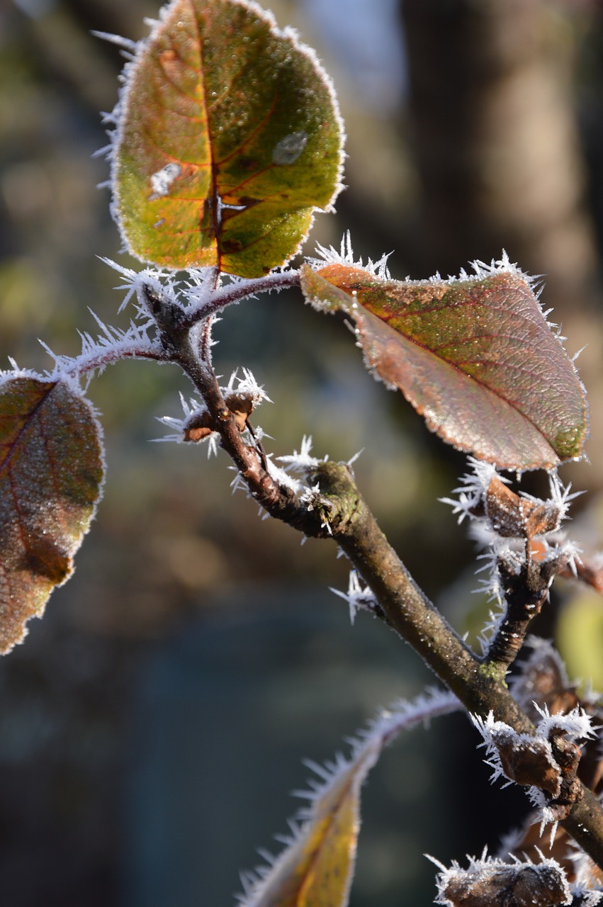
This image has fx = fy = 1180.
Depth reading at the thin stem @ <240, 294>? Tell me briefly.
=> Looks like 18.4 centimetres.
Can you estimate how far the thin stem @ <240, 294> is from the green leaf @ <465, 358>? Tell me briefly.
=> roughly 3.6 centimetres
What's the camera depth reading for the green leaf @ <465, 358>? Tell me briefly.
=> I'd say 17.9 centimetres.
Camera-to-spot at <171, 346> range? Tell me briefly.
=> 18.1 centimetres, roughly.
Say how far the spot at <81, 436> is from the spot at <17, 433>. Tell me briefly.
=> Roughly 1.0 centimetres in a straight line.
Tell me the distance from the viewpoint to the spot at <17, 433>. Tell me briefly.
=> I'd estimate 19.0 centimetres.
